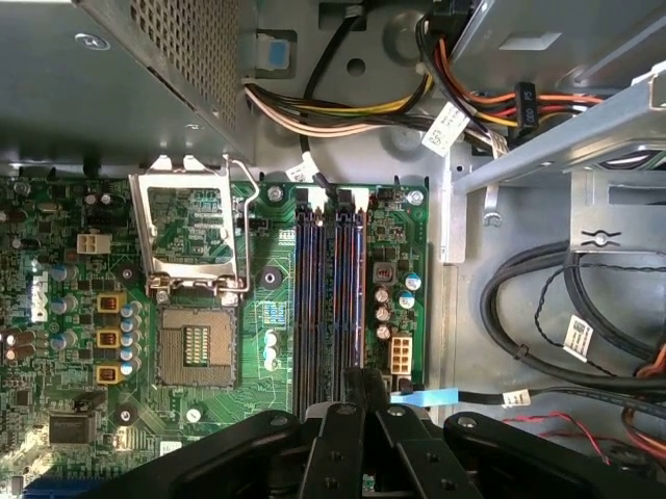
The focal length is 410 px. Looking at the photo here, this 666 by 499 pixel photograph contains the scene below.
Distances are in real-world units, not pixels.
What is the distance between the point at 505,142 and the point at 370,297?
0.315 feet

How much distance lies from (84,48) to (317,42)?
6.23 inches

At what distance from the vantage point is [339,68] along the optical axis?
8.71 inches

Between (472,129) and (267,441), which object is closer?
(267,441)

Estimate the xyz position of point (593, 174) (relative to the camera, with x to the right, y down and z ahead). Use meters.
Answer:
(0.108, -0.033, 0.170)

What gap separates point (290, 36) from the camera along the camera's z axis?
0.726 ft

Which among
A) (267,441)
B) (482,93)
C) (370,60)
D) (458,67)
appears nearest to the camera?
(267,441)

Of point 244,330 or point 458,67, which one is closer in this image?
point 458,67

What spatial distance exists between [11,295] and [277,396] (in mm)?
150

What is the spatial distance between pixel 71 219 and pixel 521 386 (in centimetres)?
25.7

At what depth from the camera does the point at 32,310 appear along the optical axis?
21.5 cm

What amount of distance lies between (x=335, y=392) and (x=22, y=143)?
18.4 cm

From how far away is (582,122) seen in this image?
0.327ft

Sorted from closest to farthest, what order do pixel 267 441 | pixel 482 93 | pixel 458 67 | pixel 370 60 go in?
1. pixel 267 441
2. pixel 458 67
3. pixel 482 93
4. pixel 370 60

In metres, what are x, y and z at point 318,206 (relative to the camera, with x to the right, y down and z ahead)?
(-0.007, -0.023, 0.198)

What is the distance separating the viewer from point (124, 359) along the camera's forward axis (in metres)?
0.207

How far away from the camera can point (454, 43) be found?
166mm

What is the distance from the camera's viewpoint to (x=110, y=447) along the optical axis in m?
0.216

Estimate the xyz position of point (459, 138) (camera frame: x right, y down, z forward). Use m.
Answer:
(0.062, -0.057, 0.203)

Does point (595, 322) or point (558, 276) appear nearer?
point (595, 322)

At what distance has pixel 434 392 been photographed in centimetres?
20.0

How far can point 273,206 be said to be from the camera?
21.3 cm

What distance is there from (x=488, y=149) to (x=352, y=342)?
11.9 centimetres
